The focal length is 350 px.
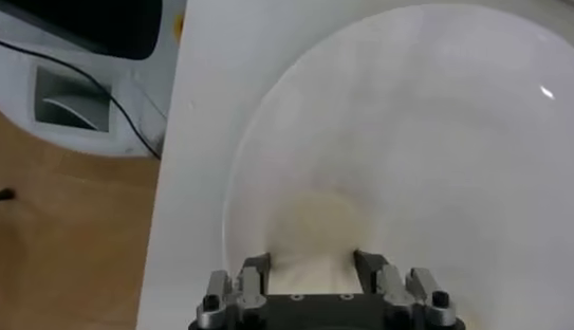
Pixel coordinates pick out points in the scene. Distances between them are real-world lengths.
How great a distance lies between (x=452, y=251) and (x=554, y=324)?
93 mm

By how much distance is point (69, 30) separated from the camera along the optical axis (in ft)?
2.188

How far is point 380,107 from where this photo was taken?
9.95 inches

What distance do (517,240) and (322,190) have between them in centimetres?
15.1

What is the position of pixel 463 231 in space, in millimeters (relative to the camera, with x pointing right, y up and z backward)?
(132, -49, -253)

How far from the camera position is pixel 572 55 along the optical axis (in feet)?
0.780

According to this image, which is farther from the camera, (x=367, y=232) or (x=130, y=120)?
(x=130, y=120)

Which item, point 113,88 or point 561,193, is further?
point 113,88

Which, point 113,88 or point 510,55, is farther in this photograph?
point 113,88

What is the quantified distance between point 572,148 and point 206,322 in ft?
0.903

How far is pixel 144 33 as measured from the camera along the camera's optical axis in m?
0.762

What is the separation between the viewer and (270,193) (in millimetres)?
246

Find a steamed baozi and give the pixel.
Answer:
(316, 235)

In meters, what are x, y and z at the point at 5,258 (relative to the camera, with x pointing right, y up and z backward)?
(-0.815, -0.271, -1.012)

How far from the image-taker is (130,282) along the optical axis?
99.9 cm

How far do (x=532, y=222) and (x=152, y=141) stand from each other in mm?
753

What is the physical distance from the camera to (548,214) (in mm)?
250

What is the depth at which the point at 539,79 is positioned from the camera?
0.245 metres
